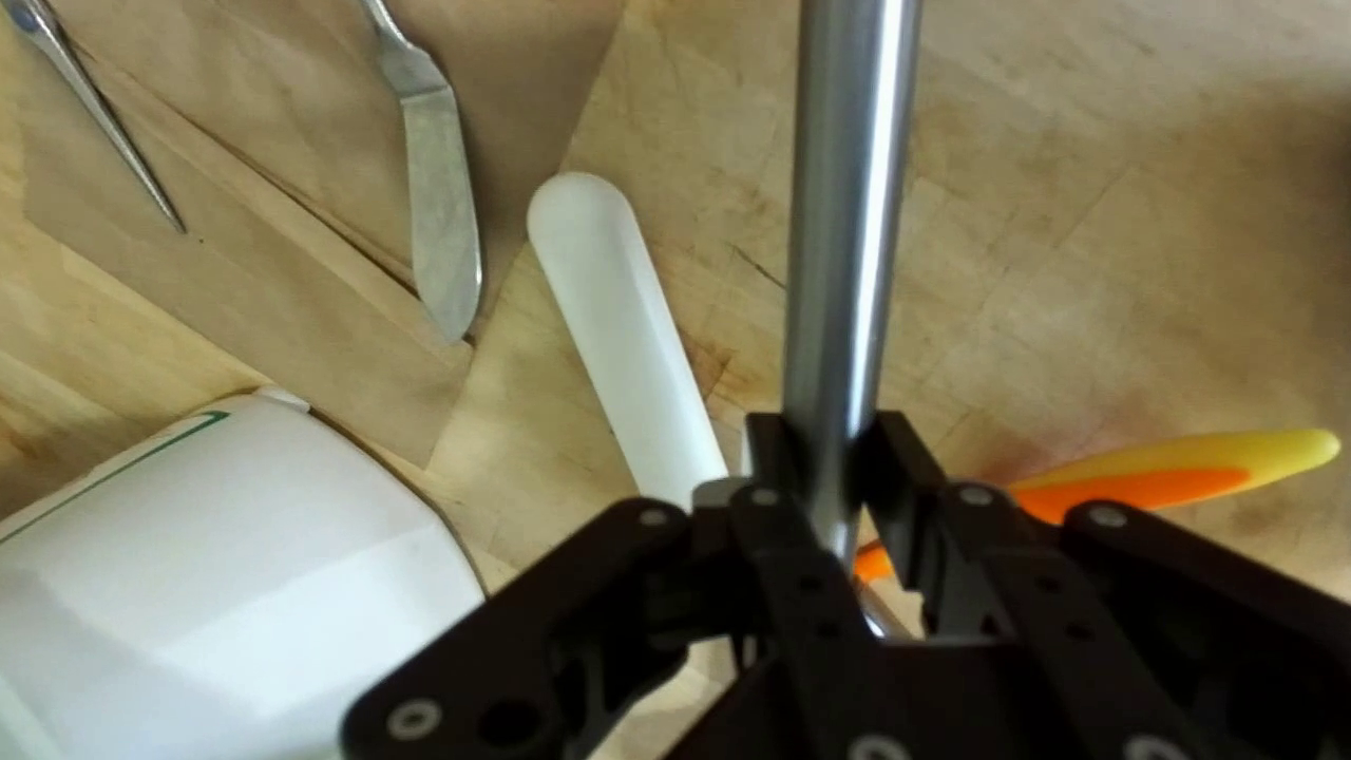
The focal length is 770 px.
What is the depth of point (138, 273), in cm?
28.0
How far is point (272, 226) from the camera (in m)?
0.24
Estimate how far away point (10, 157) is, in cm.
26.7
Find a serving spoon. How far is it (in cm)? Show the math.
Position in the image: (844, 253)
Edge pixels: (789, 277), (891, 282)
Apparent size = √((891 - 789)² + (282 - 277)²) = 102 px
Actual size ≈ 1.9 cm
Depth = focal length × actual size / apparent size = 770 × 1.9 / 102 = 14.3 cm
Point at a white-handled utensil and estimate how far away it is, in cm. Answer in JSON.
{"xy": [630, 338], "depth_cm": 21.1}
